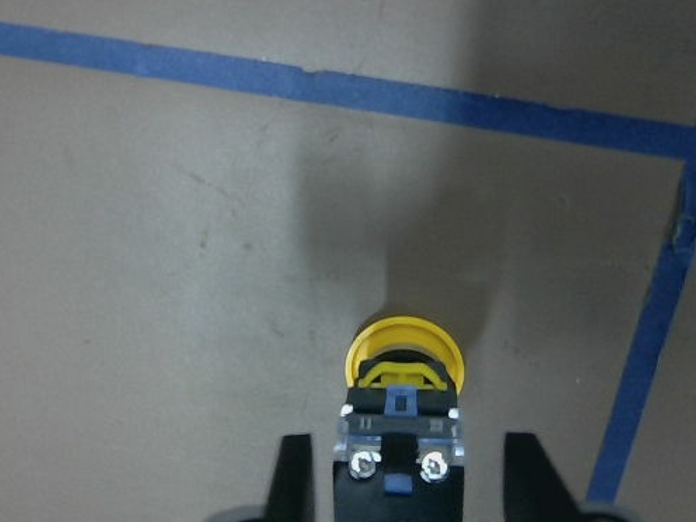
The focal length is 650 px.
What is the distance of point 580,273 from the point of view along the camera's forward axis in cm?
20.4

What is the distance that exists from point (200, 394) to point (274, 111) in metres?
0.103

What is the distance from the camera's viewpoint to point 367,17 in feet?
0.609

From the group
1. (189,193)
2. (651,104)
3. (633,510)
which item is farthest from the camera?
(633,510)

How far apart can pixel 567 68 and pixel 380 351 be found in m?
0.100

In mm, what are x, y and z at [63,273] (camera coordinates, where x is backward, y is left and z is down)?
(-222, 96, 4)

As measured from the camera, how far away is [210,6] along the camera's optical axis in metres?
0.189

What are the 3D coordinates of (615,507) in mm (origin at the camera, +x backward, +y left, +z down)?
(-231, -94, 86)

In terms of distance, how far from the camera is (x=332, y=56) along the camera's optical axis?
190mm

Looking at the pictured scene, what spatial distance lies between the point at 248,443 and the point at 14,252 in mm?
104

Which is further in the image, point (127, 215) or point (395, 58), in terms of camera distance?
point (127, 215)

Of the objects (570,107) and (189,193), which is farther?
(189,193)

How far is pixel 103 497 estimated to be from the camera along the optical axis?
252 mm

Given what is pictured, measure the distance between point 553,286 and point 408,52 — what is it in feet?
0.280

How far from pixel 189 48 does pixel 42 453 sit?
160mm

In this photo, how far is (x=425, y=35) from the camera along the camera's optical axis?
186 millimetres

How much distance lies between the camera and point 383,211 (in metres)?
0.204

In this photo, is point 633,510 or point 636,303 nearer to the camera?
point 636,303

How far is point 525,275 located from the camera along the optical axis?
20.6 centimetres

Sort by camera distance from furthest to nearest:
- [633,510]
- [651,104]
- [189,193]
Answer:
[633,510] > [189,193] > [651,104]

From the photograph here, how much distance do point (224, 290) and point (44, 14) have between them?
10.1cm

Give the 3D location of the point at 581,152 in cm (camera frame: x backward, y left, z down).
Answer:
(-19.2, -6.9, -3.2)

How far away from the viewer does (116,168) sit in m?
0.208
